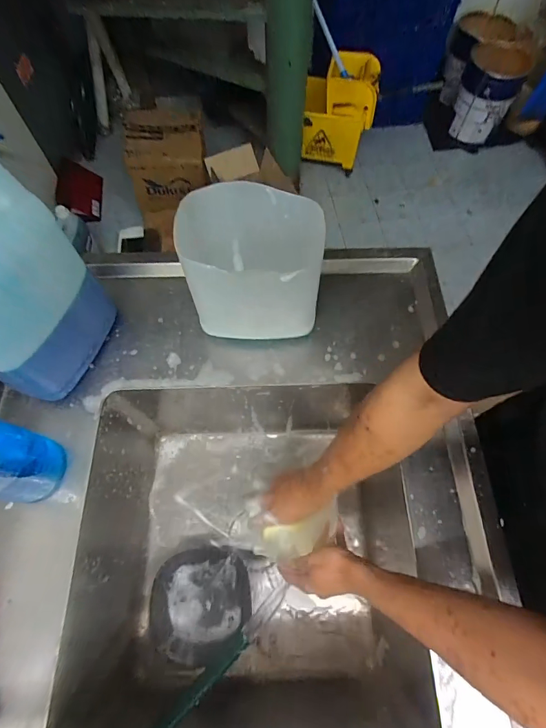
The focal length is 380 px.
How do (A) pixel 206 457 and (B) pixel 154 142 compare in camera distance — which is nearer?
(A) pixel 206 457

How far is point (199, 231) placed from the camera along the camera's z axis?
0.559 meters

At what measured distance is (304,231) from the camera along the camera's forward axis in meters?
0.571

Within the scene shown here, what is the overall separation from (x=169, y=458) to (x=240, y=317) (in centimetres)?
42.3

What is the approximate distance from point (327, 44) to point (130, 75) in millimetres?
1154

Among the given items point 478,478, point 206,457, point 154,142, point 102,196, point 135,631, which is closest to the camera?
point 478,478

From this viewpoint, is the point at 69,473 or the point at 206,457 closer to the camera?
the point at 69,473

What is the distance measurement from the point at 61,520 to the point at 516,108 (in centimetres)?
272.2

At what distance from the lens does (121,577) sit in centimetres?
74.8

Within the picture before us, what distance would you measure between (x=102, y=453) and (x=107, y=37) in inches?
94.51

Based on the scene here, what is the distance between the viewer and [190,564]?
769 mm

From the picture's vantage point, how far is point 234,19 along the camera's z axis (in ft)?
4.844

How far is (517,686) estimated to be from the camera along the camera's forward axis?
325 millimetres

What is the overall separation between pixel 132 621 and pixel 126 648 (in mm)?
40

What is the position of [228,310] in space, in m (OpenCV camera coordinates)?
(-0.070, -0.086, 0.600)

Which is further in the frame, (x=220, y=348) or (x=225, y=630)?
(x=225, y=630)

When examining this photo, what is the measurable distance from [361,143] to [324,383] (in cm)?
181.2

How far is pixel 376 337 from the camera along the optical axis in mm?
657

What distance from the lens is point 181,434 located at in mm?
877

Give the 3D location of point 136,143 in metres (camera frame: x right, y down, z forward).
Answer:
(-0.611, -0.987, 1.672)

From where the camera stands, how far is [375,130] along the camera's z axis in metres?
1.903

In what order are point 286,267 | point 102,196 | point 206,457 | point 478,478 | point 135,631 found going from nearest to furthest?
point 478,478 < point 286,267 < point 135,631 < point 206,457 < point 102,196

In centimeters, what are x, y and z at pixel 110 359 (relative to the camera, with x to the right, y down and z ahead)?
(-27.0, -0.8, 63.7)
